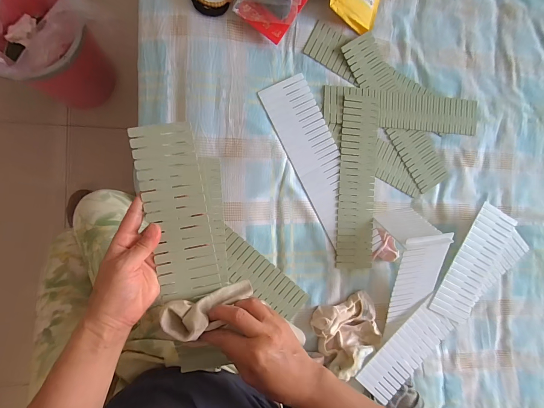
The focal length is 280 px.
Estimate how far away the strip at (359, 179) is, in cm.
52.6
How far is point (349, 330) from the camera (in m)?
0.483
